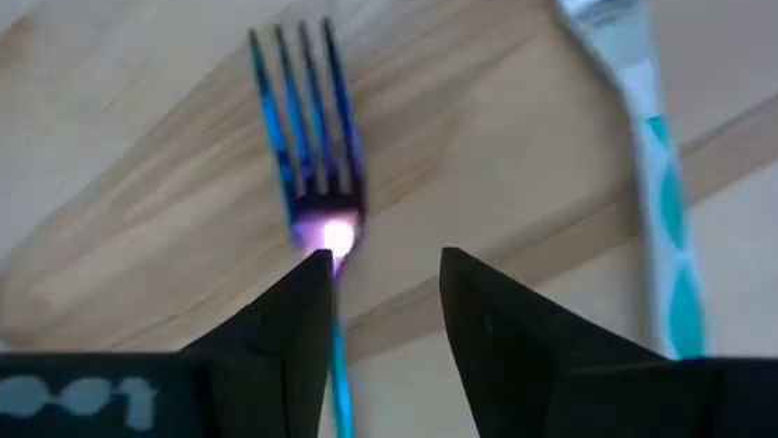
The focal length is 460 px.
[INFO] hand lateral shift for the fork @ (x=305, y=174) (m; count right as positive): -0.023
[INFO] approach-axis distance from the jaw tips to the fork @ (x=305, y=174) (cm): 3.1
